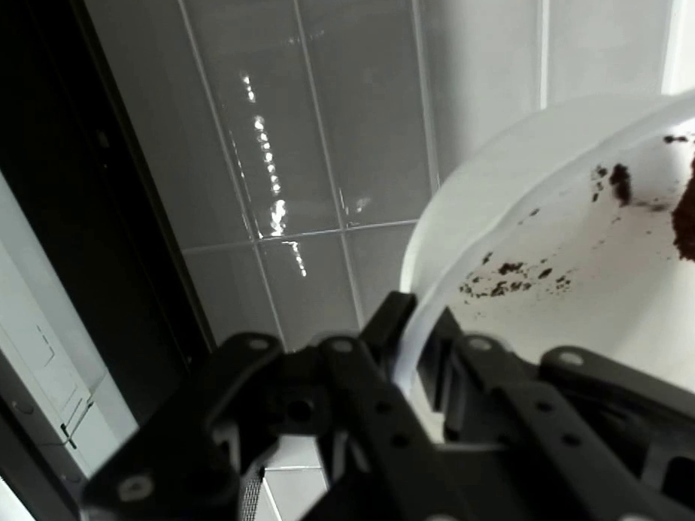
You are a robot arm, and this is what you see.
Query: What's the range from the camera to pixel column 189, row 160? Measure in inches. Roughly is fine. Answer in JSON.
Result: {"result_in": 22}
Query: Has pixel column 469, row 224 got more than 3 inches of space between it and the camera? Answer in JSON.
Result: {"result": true}
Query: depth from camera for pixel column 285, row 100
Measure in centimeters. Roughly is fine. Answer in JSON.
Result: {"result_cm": 53}
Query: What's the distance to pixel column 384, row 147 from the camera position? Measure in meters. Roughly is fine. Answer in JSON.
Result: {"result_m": 0.56}
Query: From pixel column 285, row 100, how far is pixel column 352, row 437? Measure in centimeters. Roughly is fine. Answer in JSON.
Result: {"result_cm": 48}
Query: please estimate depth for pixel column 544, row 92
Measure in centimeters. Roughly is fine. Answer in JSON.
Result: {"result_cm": 52}
